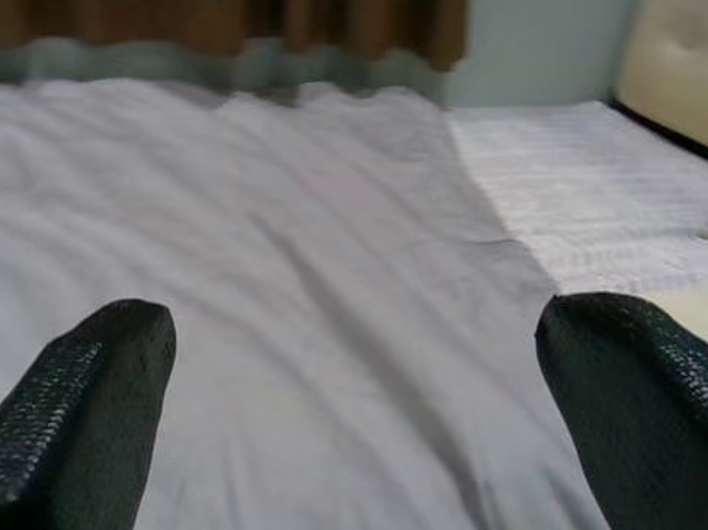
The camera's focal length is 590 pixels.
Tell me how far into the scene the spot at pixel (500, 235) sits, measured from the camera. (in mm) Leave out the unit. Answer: 717
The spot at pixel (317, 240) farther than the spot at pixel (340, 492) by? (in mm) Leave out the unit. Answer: 261
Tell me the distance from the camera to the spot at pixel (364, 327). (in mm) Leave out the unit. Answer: 526
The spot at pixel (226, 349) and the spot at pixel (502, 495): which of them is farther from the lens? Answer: spot at pixel (226, 349)
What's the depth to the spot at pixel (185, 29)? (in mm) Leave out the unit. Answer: 920
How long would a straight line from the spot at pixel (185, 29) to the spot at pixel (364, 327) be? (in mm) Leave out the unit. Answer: 644
